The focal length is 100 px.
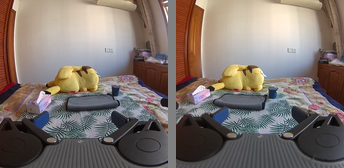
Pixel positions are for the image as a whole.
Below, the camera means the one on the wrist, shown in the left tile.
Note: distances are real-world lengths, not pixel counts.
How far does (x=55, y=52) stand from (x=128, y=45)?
1.486 metres

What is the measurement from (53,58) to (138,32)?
6.403 ft

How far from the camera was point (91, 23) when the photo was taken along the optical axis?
1.603 m

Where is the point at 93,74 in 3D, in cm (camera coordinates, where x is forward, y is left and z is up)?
(81.9, -7.9, 7.9)

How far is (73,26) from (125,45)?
1107mm

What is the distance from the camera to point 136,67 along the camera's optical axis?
5.830 feet

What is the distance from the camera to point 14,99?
22.43 inches

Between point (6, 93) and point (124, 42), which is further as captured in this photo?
point (124, 42)

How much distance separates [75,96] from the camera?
66.8cm

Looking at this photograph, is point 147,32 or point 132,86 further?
point 147,32

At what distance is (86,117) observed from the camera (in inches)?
16.57

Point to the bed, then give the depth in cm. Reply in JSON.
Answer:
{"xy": [138, 89], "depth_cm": 81.9}

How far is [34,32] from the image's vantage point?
59.29 inches

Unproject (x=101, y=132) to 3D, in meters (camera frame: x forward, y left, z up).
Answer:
(0.317, -0.064, -0.178)

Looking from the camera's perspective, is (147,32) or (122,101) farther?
(147,32)

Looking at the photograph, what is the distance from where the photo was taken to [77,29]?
1610mm

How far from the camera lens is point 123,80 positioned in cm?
108.0

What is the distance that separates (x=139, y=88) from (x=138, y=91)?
0.073 metres
